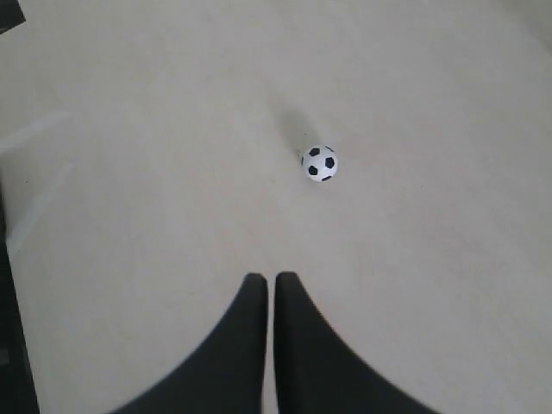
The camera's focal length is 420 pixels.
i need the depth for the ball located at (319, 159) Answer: approx. 39.7 cm
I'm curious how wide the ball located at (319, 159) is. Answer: approx. 3.3 cm
